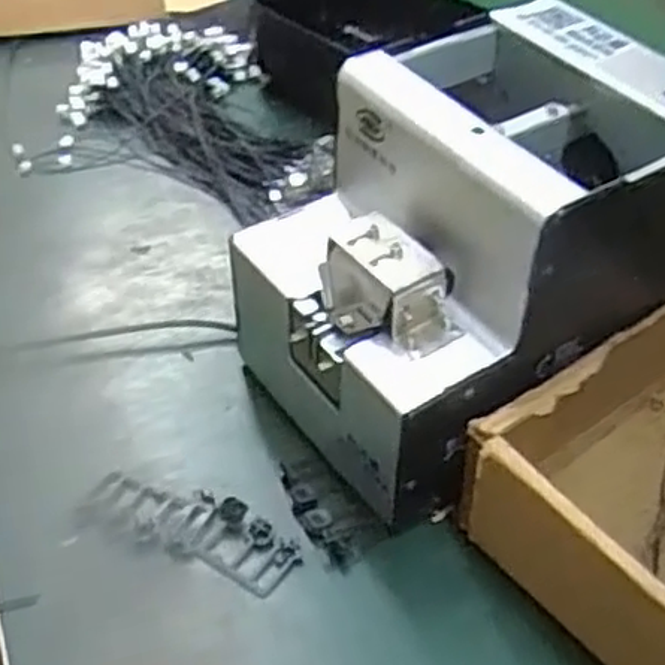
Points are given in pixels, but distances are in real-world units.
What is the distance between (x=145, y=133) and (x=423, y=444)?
325 millimetres

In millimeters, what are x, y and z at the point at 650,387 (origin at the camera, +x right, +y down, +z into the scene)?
(153, 27, 444)

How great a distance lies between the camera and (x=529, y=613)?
14.41 inches

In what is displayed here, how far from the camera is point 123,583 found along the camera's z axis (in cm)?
37.0

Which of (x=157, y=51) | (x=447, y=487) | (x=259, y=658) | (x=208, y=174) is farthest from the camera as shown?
(x=157, y=51)

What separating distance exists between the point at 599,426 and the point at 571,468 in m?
0.029

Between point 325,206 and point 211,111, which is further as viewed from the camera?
point 211,111

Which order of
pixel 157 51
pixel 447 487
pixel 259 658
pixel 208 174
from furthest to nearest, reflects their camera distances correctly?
pixel 157 51
pixel 208 174
pixel 447 487
pixel 259 658

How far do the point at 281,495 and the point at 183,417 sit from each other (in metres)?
0.066

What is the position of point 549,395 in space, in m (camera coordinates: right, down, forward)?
(0.084, 0.024, 0.357)

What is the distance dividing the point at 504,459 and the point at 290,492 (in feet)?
0.345

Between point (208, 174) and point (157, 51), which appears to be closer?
point (208, 174)

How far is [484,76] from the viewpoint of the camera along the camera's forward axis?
1.390 feet

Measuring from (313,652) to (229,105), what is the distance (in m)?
0.382

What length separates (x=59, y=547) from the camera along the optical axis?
38.0 cm

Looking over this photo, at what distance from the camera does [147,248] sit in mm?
525

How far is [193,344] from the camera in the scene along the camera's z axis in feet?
1.531

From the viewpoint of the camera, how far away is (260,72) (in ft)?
2.181

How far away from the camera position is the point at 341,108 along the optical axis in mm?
392

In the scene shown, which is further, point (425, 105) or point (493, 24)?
point (493, 24)

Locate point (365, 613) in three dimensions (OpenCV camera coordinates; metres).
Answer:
(0.013, 0.110, 0.366)

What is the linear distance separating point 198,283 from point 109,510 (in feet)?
0.482

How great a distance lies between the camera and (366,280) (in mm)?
361
